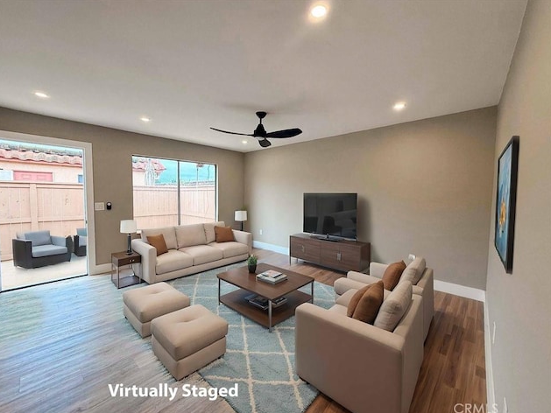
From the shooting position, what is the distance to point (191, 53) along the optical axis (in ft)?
6.67

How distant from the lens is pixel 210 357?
6.82 ft

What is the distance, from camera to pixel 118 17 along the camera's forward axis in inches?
63.7

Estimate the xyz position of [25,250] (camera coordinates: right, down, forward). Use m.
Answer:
(-4.40, 0.78, 4.16)

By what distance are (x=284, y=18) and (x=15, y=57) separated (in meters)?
2.43

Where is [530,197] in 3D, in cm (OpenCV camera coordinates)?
(125, -5, 117)

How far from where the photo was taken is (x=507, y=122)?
215 centimetres

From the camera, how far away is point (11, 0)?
1.49 metres

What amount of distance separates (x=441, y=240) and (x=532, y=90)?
2876mm

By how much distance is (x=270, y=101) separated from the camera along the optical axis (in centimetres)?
309

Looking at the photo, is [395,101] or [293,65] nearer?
[293,65]

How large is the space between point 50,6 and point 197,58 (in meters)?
0.96

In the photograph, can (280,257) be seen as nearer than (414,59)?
No

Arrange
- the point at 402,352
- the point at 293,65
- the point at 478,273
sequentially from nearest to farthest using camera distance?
the point at 402,352 → the point at 293,65 → the point at 478,273

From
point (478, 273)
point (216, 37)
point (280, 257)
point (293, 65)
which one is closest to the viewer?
point (216, 37)

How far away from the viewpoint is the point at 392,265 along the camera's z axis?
8.39 ft

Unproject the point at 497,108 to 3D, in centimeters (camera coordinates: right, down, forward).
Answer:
(291, -129, 311)

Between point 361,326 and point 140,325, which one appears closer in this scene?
point 361,326

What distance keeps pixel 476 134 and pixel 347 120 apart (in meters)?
1.77

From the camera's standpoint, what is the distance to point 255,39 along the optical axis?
185 centimetres

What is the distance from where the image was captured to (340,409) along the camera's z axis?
1.68m

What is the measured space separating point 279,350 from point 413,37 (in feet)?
9.50

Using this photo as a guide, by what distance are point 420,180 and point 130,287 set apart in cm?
489
